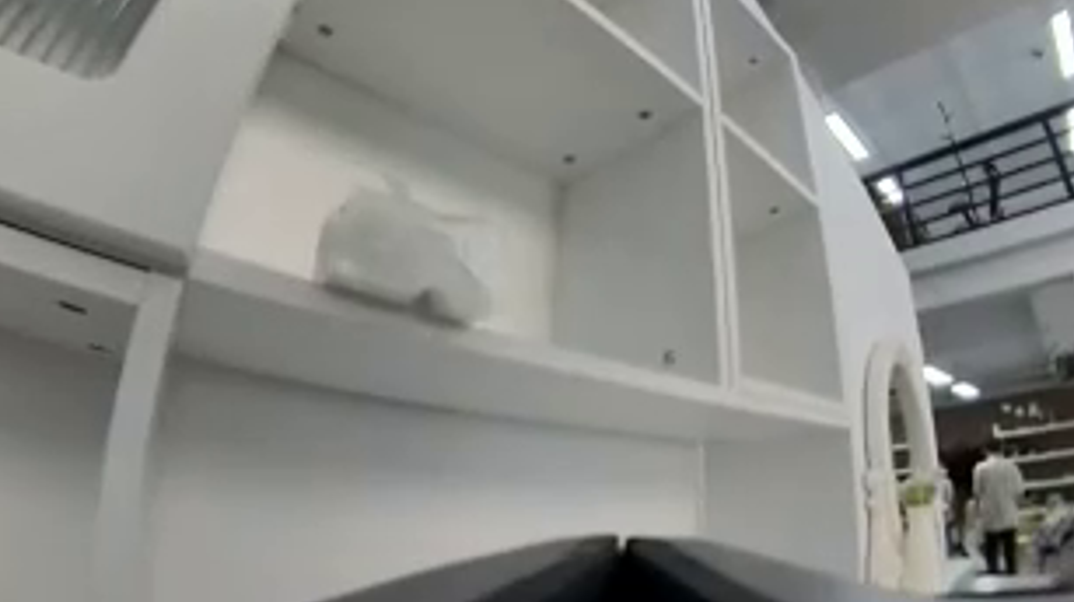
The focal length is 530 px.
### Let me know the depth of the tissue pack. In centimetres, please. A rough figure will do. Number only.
25

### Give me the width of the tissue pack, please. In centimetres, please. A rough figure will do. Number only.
5

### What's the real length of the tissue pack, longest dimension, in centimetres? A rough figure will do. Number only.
8

